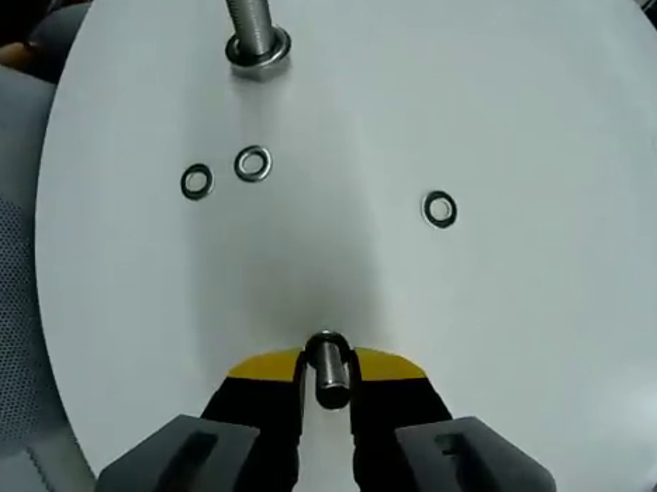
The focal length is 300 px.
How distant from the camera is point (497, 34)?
16.0 cm

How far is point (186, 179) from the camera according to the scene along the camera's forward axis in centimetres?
13.9

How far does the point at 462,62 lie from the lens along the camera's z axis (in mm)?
154

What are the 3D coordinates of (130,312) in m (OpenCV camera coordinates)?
(-0.104, 0.038, 0.130)

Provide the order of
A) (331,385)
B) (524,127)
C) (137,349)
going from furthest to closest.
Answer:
(524,127), (137,349), (331,385)

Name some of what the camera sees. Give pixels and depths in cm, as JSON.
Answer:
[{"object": "threaded stud", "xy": [248, 7], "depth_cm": 9.7}, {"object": "white table", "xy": [519, 80], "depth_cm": 15.5}]

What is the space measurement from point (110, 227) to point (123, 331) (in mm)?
58

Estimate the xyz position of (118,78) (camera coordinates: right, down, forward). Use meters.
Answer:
(-0.148, -0.115, 0.145)

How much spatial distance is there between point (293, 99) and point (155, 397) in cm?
17.9

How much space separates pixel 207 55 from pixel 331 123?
0.10 meters

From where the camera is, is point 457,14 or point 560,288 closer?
point 560,288

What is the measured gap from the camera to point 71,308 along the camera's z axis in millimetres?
127

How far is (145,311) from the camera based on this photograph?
0.428 feet

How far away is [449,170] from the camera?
0.14 meters

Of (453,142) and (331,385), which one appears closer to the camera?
(331,385)

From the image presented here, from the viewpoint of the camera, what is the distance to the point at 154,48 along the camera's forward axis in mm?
149

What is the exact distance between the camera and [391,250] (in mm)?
138

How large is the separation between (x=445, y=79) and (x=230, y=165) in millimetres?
136
